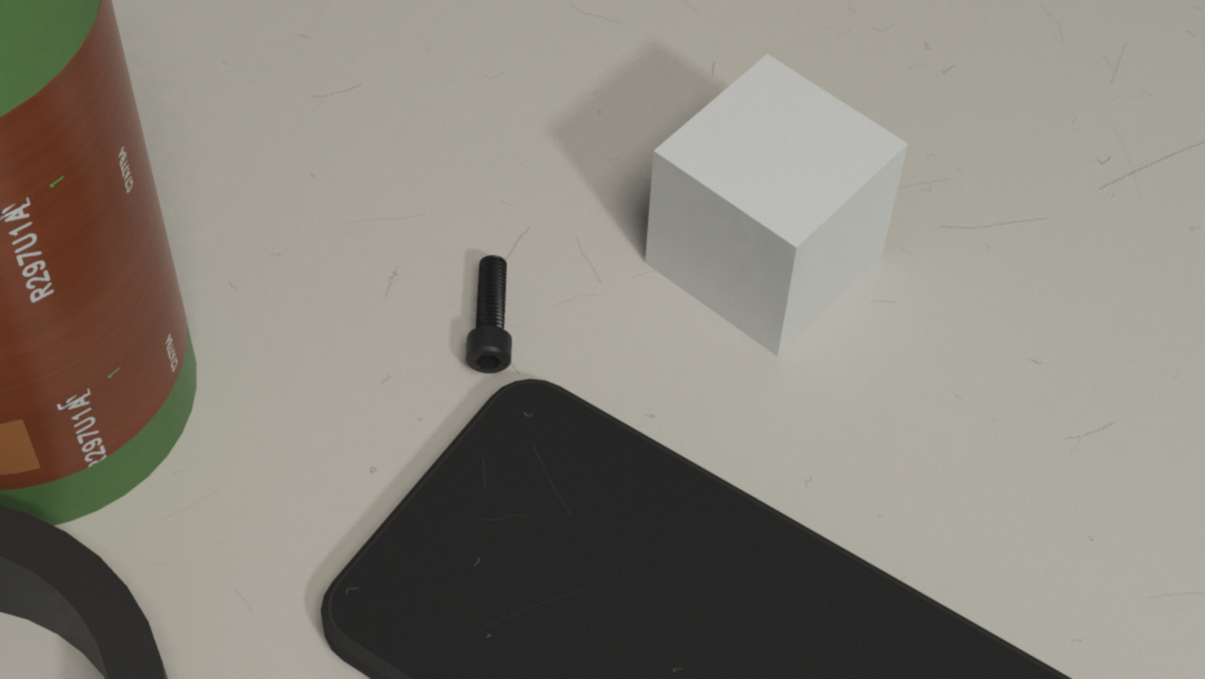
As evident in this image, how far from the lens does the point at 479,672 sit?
35.9 centimetres

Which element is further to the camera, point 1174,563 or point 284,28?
point 284,28

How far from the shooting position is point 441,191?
435 millimetres

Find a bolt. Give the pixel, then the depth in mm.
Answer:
(490, 320), 406 mm

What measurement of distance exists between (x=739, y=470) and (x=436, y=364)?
0.216 feet

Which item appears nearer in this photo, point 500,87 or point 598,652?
point 598,652

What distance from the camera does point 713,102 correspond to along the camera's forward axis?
404mm

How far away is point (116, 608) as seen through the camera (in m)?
0.346

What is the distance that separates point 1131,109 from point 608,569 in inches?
6.85

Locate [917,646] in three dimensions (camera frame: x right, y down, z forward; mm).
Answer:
(58, 56, 364)

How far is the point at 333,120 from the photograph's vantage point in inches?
17.56

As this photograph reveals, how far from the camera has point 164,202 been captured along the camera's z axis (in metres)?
0.431

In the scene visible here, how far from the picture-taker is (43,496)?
0.375 m

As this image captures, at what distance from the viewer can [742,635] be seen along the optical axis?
14.36 inches

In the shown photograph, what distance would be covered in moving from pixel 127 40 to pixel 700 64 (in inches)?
5.19

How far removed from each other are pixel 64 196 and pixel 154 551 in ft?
0.286

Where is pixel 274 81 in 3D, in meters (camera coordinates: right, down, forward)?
(-0.074, -0.058, 0.452)

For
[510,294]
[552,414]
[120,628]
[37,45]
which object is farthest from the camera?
[510,294]
